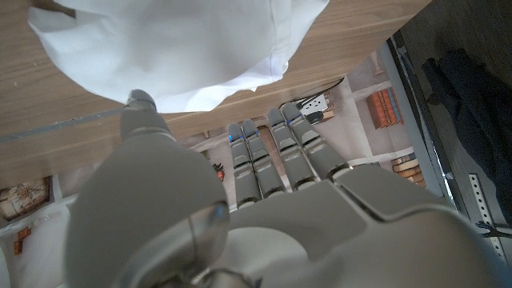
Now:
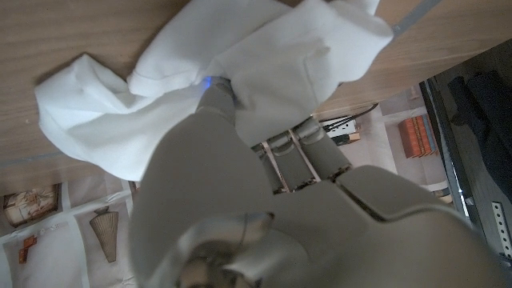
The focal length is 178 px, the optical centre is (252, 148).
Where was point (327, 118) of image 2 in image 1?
[299, 97]
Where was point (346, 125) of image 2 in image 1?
[318, 102]
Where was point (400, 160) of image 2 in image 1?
[370, 131]
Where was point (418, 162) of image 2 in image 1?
[386, 132]
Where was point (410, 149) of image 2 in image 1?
[377, 120]
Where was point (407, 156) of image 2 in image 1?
[376, 127]
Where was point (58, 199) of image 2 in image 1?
[49, 191]
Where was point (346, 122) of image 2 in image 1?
[316, 98]
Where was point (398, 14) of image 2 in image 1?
out of view
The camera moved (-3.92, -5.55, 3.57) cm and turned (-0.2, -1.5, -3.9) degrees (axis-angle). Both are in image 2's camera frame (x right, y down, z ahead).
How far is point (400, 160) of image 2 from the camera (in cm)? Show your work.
Same point in image 1: (370, 131)
Lens distortion: small
With the camera's turn undone = (370, 131) rotated by (0.2, 1.5, 3.9) degrees = (378, 138)
Shift in x = 378 - 400 = -22 px
Pixels from centre = 378 - 252 = 126 px
Depth = (focal length * move right - pixels from centre * move ahead) / shift = (178 * (-3.92) - 126 * 3.57) / (-22) = (-697.76 - 449.82) / (-22) = -1147.58 / (-22) = 52.2 cm
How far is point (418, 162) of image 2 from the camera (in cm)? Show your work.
Same point in image 1: (386, 132)
Lens distortion: small
With the camera's turn undone = (386, 132) rotated by (0.2, 1.5, 3.9) degrees = (394, 141)
Shift in x = 394 - 418 = -24 px
Pixels from centre = 394 - 252 = 142 px
Depth = (focal length * move right - pixels from centre * move ahead) / shift = (178 * (-3.92) - 142 * 3.57) / (-24) = (-697.76 - 506.94) / (-24) = -1204.7 / (-24) = 50.2 cm
